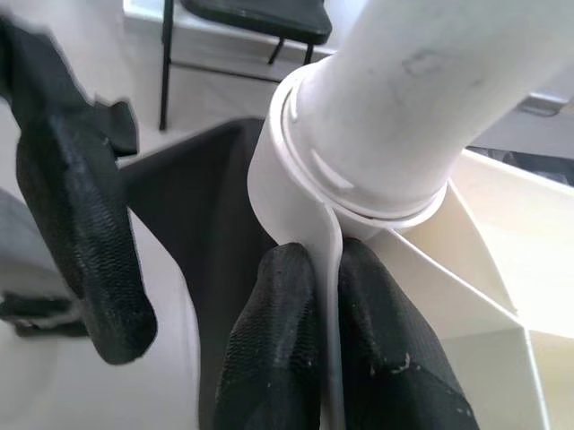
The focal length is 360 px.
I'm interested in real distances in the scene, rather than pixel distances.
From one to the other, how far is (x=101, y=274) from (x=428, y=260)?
8.4 cm

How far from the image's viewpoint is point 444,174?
0.09 m

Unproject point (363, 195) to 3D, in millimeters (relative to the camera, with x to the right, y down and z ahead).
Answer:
(18, -4, 86)

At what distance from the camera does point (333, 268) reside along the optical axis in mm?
75

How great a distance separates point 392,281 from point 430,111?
1.32 inches

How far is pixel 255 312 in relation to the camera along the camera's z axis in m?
0.07

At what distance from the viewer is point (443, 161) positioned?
0.266 ft

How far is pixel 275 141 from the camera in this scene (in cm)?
8.8

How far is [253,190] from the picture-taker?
110 millimetres

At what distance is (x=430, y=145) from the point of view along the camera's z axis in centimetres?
7.5

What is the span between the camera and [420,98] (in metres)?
0.07

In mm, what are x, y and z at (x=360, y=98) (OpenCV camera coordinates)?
(15, -22, 73)

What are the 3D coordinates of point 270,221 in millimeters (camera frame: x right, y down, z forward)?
(-5, 3, 105)

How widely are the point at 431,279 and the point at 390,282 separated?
0.03 meters

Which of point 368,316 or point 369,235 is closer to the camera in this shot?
point 368,316

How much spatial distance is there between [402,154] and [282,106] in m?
0.03

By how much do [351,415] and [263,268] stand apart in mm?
32

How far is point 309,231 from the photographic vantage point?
8.7cm

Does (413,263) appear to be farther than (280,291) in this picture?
Yes

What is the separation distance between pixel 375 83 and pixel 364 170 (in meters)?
0.02
